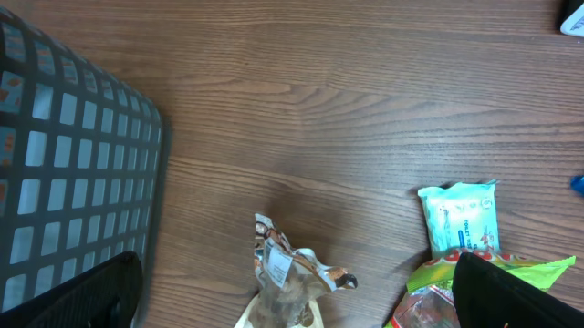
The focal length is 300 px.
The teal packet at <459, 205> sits 29.3 centimetres from the gripper's fingertips.
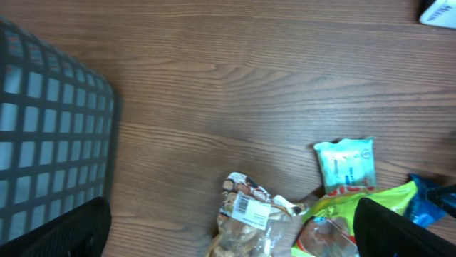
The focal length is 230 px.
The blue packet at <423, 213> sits 35.0 centimetres from the gripper's fingertips.
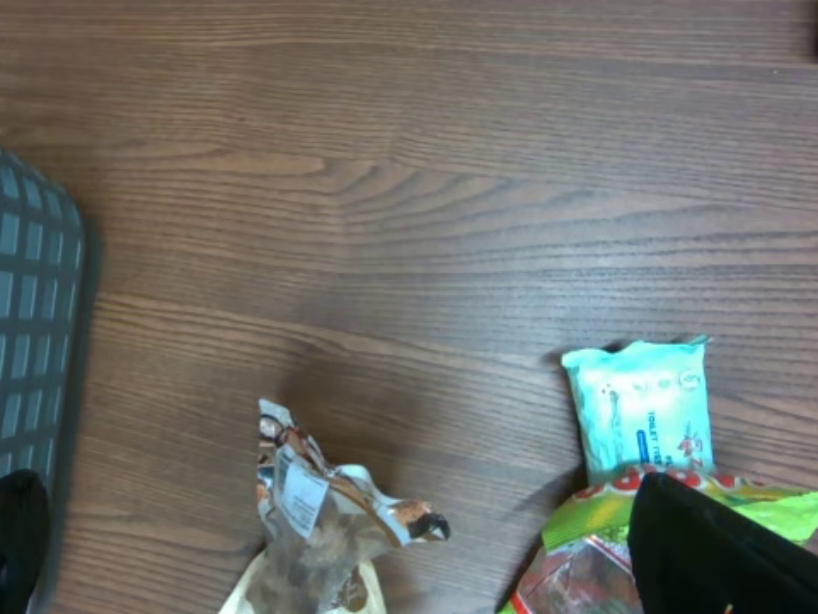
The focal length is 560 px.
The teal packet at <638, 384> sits 29.3 centimetres from the gripper's fingertips.
